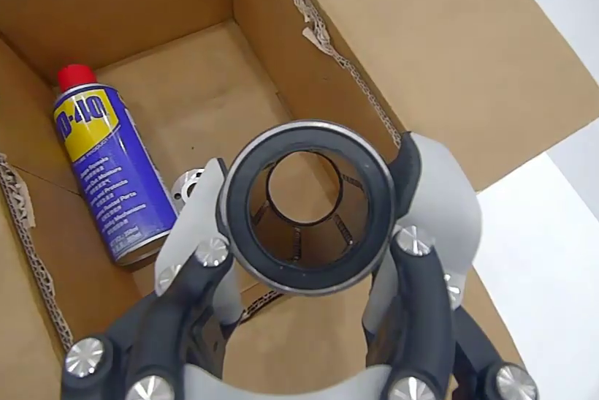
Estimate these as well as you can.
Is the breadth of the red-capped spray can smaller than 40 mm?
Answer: no
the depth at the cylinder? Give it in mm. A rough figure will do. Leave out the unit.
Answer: 102
